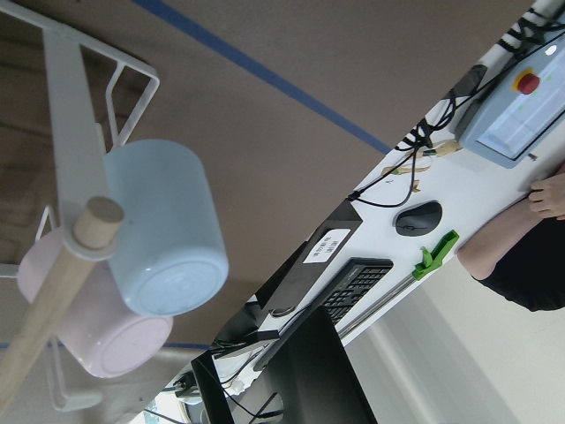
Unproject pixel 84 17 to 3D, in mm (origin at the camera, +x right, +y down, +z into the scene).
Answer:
(-123, -119, 251)

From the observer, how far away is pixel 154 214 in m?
0.208

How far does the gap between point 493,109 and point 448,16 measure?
305mm

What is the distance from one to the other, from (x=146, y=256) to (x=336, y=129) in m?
0.265

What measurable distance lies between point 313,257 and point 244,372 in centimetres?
54.9

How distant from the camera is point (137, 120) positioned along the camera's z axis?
0.993 ft

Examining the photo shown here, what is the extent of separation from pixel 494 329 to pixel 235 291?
198.7cm

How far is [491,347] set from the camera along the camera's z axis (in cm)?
209.3

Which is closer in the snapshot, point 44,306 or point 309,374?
point 44,306

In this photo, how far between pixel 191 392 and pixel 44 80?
833 millimetres

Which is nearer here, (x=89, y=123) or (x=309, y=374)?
(x=89, y=123)

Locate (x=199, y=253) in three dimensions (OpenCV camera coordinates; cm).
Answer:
(-4.3, 2.1, 20.6)

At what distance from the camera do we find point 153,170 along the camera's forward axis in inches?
8.95

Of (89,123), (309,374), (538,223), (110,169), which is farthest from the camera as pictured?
(538,223)

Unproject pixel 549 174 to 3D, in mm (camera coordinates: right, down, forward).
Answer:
(623, -85, 954)

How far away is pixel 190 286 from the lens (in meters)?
0.218

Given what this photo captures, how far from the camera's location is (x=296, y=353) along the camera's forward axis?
0.661 meters

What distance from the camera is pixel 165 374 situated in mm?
660

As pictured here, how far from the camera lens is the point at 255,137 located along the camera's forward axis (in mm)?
376

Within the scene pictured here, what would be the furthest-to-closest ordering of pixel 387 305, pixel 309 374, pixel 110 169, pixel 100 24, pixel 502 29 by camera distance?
1. pixel 387 305
2. pixel 309 374
3. pixel 502 29
4. pixel 100 24
5. pixel 110 169

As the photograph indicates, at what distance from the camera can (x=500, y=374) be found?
2039 mm

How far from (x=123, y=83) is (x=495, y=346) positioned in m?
2.293

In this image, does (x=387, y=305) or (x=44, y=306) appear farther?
(x=387, y=305)
